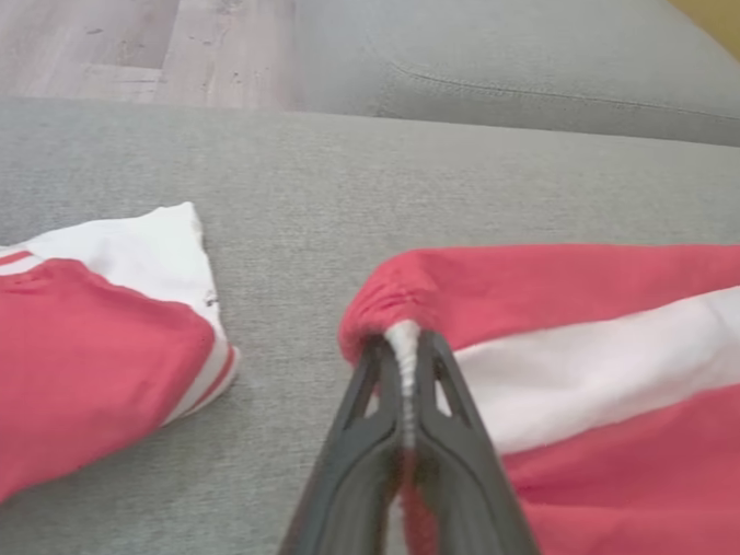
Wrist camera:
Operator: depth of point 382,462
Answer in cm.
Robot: 7.5cm
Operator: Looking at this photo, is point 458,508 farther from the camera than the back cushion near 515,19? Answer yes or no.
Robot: no
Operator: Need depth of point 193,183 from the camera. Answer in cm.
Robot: 28.8cm
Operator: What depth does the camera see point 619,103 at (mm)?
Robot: 569mm
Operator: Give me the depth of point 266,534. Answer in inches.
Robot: 6.6in
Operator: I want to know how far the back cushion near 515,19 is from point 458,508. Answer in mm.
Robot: 641mm
